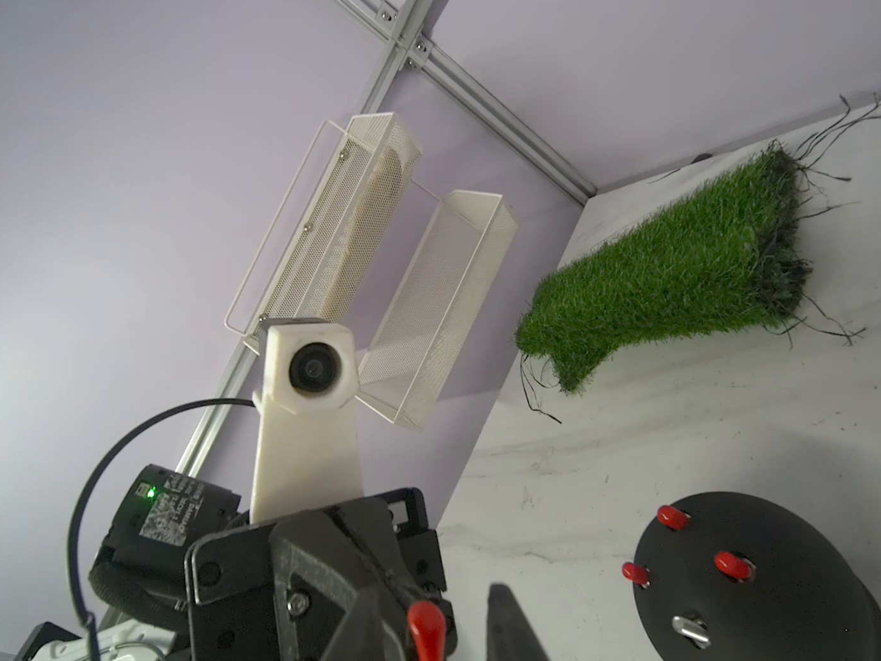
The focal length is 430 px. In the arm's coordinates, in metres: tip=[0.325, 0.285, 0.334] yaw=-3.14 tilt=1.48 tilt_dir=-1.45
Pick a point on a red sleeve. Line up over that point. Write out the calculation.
Red sleeve: pixel (428, 644)
Where the gripper would land: below the picture
Offset right in the picture ≈ -0.010 m
Offset up in the picture ≈ -0.002 m
Picture right, in the arm's axes = (cos(yaw), sin(yaw)) = (cos(-3.14), sin(-3.14)) = (-1.000, -0.002)
Picture up, in the arm's axes = (-sin(yaw), cos(yaw)) = (0.002, -1.000)
Move = offset right × picture right + offset up × picture up = -0.010 × (-1.000, -0.002) + (-0.002) × (0.002, -1.000) = (0.010, 0.002) m
Target = tip + move = (0.325, 0.285) + (0.010, 0.002) = (0.335, 0.287) m
Length of the move = √(0.010² + 0.002²) = 0.010 m
Lined up already (within 0.02 m)? 0.010 < 0.02, so yes
